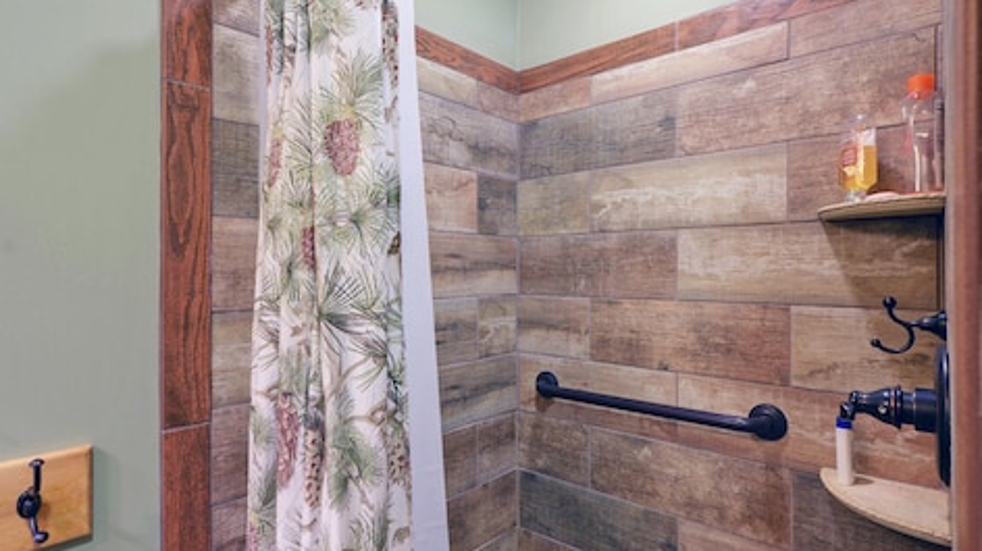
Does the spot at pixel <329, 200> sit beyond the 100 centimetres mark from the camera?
no
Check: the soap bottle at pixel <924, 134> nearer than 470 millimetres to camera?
no
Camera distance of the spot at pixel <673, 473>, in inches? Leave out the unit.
46.5
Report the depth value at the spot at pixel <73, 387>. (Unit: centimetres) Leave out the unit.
80.1
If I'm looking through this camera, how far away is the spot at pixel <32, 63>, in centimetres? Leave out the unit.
77.3
